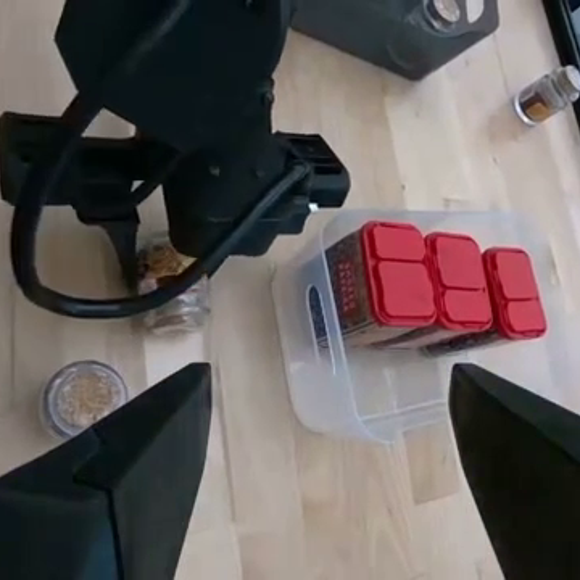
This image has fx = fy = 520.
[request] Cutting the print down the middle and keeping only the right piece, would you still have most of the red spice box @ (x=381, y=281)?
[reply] yes
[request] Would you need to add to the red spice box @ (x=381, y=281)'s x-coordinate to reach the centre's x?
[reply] no
